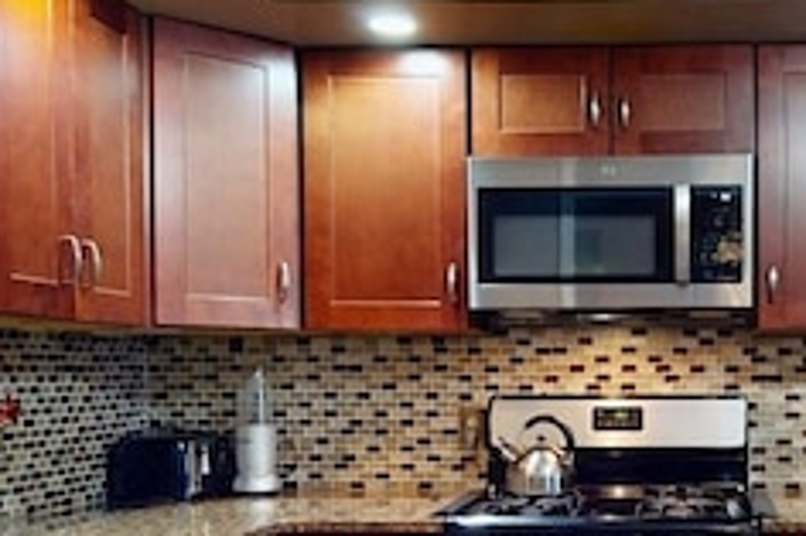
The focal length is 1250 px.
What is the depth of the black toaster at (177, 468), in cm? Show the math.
Endpoints: (104, 473), (234, 457)
Actual size: about 35.6 cm
Size in the image = sqrt((234 - 104)^2 + (473 - 457)^2) = 131 px
Distance from the camera = focal length * actual size / size in the image = 1250 * 35.6 / 131 = 339.7 cm
